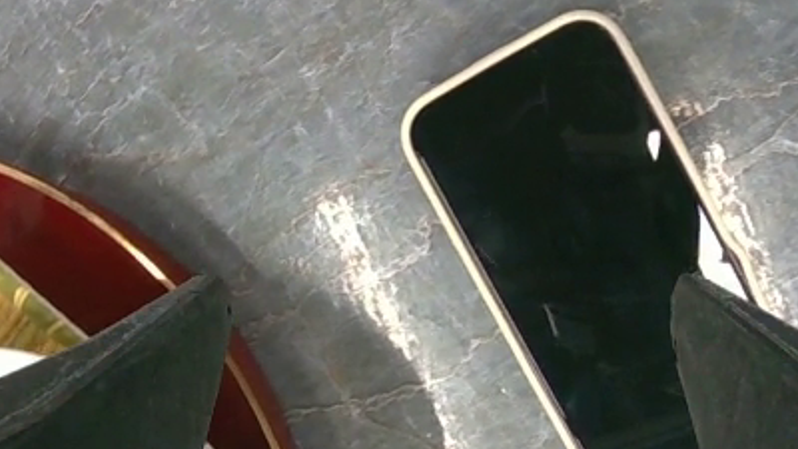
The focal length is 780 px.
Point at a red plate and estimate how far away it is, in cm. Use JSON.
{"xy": [84, 258], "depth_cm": 27.1}
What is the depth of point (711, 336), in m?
0.13
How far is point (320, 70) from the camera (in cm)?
25.8
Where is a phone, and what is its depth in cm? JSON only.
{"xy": [549, 158], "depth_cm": 23.7}
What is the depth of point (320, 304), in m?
0.27
